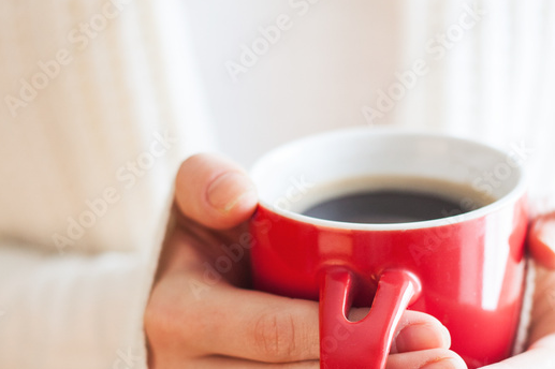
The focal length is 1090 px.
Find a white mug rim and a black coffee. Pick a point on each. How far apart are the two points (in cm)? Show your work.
White mug rim: at (384, 134), depth ≈ 38.1 cm
Black coffee: at (397, 206), depth ≈ 37.5 cm
Offset across the image ≈ 2.6 cm
Depth offset = 38.1 - 37.5 = 0.6 cm
Distance = sqrt(offset across the image^2 + depth offset^2) = sqrt(2.6^2 + 0.6^2) = 2.7 cm
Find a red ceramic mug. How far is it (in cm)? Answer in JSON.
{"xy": [386, 269], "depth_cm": 31.2}
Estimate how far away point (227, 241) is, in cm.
38.9
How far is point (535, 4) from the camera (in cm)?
50.9
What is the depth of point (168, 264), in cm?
38.1
